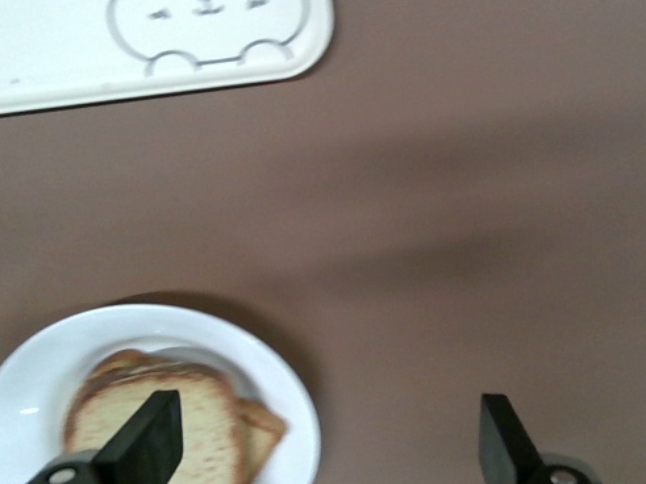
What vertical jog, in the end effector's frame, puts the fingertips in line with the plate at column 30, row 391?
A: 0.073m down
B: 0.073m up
A: 0.073m down
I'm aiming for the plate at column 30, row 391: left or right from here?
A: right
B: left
B: left
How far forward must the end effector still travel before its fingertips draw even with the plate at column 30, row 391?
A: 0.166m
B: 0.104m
A: 0.166m
